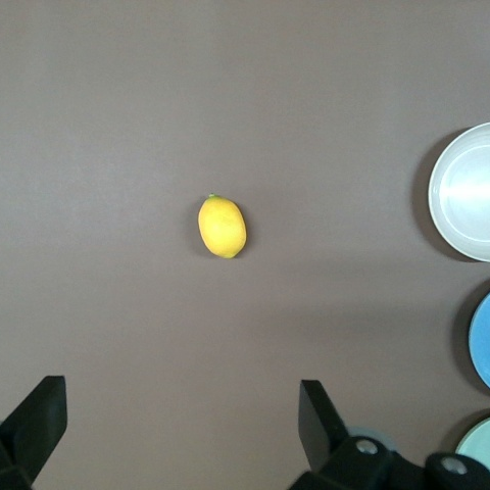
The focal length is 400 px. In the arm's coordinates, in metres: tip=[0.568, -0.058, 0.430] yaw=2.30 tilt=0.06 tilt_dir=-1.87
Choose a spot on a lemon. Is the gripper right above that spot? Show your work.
Lemon: at (222, 227)
Where the gripper would land: (211, 280)
Gap right in the image ≈ 0.018 m
Gap up in the image ≈ 0.078 m
Image right, in the arm's axes = (cos(yaw), sin(yaw)) = (cos(2.30), sin(2.30)) = (-0.666, 0.746)
Image up, in the arm's axes = (-sin(yaw), cos(yaw)) = (-0.746, -0.666)
Move = gap right × image right + gap up × image up = 0.018 × (-0.666, 0.746) + 0.078 × (-0.746, -0.666) = (-0.070, -0.039) m
New position = tip + move = (0.568, -0.058) + (-0.070, -0.039) = (0.498, -0.097) m
Distance to move = √((-0.070)² + (-0.039)²) = 0.080 m
Lined up (within 0.02 m)? 0.080 ≥ 0.02, so no
